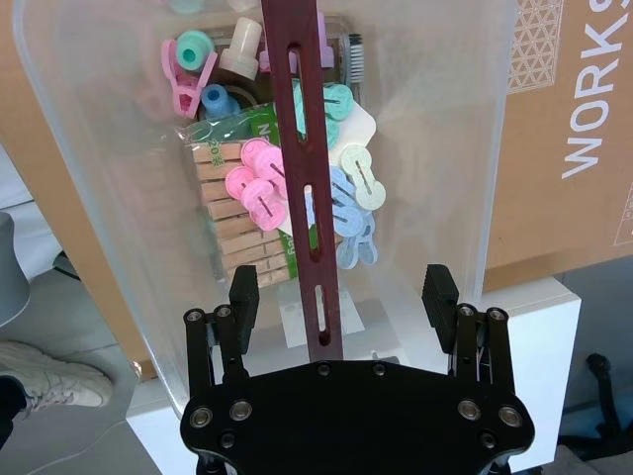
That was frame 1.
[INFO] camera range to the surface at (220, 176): 28.6 centimetres
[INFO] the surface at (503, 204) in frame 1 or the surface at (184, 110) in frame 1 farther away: The surface at (503, 204) in frame 1
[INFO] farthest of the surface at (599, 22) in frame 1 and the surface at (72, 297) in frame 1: The surface at (72, 297) in frame 1
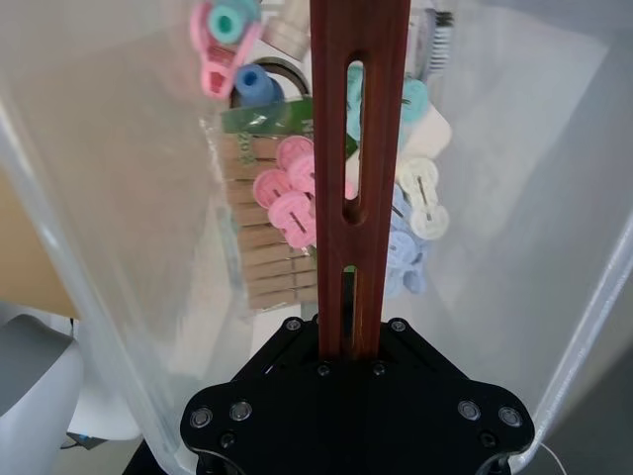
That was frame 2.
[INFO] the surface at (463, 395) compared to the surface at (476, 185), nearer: The surface at (463, 395)
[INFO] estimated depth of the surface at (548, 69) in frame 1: 32.8 centimetres
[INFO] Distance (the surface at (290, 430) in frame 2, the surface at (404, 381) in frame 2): 3.8 centimetres
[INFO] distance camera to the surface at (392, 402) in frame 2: 11.1 centimetres
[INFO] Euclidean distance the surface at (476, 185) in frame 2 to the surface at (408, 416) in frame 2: 33.1 centimetres
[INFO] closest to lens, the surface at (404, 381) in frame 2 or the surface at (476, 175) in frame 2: The surface at (404, 381) in frame 2
